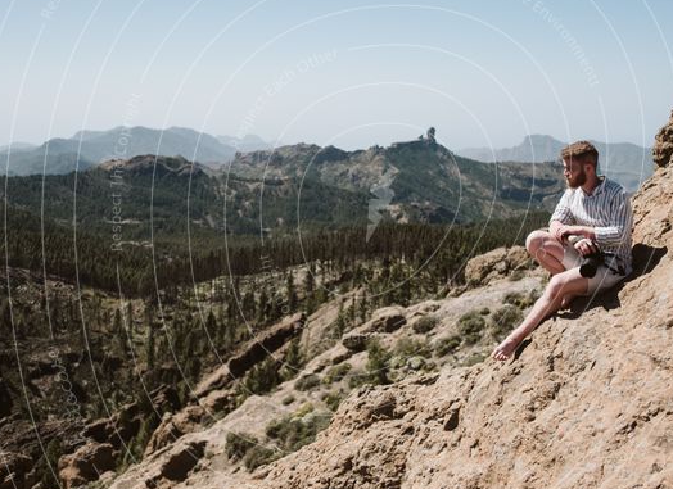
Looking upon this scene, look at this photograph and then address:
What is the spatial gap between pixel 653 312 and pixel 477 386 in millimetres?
2888

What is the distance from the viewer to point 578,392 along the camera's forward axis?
653 cm

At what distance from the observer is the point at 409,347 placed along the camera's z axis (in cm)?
2927

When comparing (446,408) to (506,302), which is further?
(506,302)

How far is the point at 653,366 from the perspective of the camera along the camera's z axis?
5861mm

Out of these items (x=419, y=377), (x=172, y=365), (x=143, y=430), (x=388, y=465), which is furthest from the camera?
(x=172, y=365)

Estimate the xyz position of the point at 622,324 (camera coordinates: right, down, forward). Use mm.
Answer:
(3248, 907, 6589)

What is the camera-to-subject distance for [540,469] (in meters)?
6.29

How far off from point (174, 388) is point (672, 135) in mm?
62255

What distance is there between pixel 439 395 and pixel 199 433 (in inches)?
971

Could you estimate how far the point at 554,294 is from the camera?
7143 mm

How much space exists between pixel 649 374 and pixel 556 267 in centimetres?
187

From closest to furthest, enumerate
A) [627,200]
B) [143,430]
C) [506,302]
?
1. [627,200]
2. [506,302]
3. [143,430]

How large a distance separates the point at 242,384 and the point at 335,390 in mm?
24637

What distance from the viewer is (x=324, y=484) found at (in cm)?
962

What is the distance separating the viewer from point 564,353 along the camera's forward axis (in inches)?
274

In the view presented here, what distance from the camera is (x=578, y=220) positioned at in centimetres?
723

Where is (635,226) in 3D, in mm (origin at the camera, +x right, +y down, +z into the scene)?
(4175, -249, 8087)

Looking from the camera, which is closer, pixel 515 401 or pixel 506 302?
pixel 515 401

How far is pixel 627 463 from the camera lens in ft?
17.8

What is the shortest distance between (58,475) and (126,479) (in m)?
21.3

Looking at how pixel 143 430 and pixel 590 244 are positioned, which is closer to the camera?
pixel 590 244

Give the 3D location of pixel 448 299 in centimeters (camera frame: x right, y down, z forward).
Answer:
(683, 335, 3587)
